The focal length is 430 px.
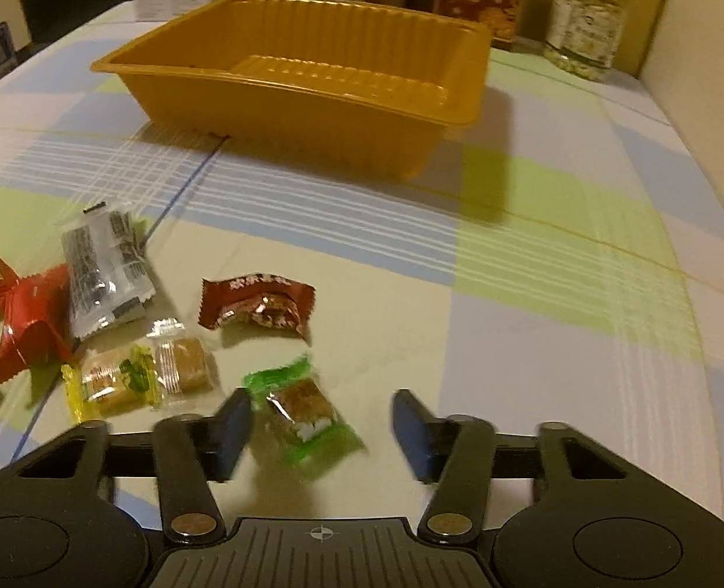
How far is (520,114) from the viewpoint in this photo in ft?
1.187

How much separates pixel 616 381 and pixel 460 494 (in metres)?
0.174

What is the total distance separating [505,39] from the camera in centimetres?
46.3

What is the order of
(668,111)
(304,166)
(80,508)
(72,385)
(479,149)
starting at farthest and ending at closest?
(668,111) → (479,149) → (304,166) → (72,385) → (80,508)

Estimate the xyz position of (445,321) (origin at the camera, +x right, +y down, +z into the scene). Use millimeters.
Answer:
(41, 13, 210)

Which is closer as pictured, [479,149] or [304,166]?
[304,166]

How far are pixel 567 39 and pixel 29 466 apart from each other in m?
0.608

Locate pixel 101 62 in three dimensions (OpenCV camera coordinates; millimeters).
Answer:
(-189, -173, 246)

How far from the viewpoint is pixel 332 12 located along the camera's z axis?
1.153ft

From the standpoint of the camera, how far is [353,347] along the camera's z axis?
0.196 m

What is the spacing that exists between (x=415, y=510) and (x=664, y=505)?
11.3 centimetres

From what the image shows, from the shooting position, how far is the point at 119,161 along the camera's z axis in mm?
270

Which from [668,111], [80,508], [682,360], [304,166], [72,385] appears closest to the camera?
[80,508]

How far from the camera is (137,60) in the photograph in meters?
0.275

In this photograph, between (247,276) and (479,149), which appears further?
(479,149)

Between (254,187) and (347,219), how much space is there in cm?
6.4

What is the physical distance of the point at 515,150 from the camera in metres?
0.319

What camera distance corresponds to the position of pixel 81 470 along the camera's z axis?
6.2 cm

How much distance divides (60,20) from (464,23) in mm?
877

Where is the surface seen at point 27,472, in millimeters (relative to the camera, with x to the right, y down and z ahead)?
(-61, 34, 58)

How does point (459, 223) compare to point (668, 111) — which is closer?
point (459, 223)

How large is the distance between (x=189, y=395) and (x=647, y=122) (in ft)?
1.786

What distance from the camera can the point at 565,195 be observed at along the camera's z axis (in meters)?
0.289
